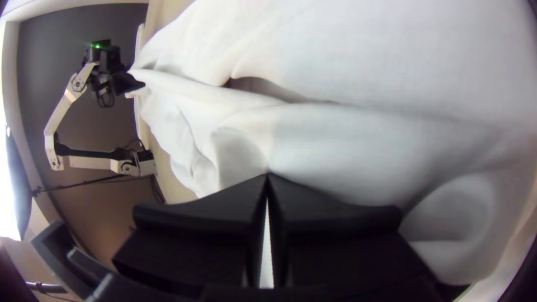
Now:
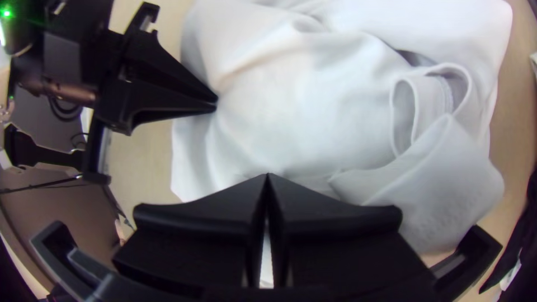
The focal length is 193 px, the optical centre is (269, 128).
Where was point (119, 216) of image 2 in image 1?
hidden
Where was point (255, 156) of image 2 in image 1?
hidden
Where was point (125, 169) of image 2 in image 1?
[167, 172]
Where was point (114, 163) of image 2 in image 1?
[160, 164]
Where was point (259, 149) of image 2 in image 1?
hidden
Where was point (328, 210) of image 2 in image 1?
on the gripper
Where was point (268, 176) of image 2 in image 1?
on the gripper
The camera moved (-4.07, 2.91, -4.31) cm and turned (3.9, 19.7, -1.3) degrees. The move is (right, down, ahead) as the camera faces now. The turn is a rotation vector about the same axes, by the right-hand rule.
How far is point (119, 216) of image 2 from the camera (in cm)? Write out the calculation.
Same point in image 1: hidden, so can't triangulate
Depth by eye ≈ 41.6 cm
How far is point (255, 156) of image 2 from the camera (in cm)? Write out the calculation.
Same point in image 1: hidden, so can't triangulate
Depth by eye ≈ 12.5 cm
